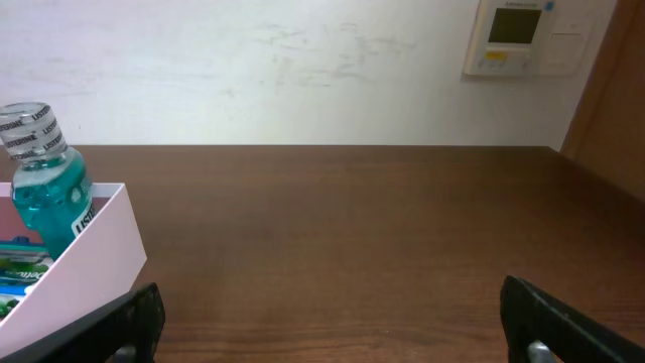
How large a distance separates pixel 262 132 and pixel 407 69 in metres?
0.285

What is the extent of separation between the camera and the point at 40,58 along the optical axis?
520 mm

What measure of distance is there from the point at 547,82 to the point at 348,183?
43.8cm

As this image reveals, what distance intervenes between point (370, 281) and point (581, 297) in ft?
0.691

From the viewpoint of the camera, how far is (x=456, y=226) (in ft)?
1.381

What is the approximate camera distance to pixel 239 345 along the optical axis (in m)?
0.265

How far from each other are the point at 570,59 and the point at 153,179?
743 millimetres

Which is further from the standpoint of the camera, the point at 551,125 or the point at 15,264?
the point at 551,125

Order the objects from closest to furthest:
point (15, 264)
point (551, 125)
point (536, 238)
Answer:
point (15, 264), point (536, 238), point (551, 125)

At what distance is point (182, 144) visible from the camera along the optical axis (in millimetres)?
609

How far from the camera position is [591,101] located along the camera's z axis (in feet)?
2.016

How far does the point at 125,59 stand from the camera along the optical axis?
53.0 centimetres

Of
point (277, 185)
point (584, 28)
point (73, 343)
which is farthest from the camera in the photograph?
point (584, 28)

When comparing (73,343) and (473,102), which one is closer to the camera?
(73,343)

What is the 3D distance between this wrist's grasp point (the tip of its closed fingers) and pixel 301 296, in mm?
230

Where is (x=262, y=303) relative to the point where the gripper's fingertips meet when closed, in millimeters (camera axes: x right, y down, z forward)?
(-53, 79, 209)

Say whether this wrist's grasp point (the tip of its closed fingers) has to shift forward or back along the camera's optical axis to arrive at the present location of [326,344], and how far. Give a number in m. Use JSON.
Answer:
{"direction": "forward", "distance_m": 0.175}

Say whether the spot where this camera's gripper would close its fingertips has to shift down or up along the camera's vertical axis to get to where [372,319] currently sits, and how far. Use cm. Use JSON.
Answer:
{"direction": "down", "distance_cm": 9.0}

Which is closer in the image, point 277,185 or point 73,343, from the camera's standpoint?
point 73,343

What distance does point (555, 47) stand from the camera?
22.36 inches

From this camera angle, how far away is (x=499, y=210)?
0.460 metres

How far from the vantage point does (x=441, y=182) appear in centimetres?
52.5

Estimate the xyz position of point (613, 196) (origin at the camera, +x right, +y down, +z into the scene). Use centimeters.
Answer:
(46.3, 2.5, 51.0)

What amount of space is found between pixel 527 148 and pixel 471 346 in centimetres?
53.9

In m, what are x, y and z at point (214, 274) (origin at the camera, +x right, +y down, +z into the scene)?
(-0.107, 0.096, 0.331)

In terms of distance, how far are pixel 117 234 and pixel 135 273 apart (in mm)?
57

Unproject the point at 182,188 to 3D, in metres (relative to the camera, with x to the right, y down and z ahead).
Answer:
(-0.199, 0.011, 0.475)
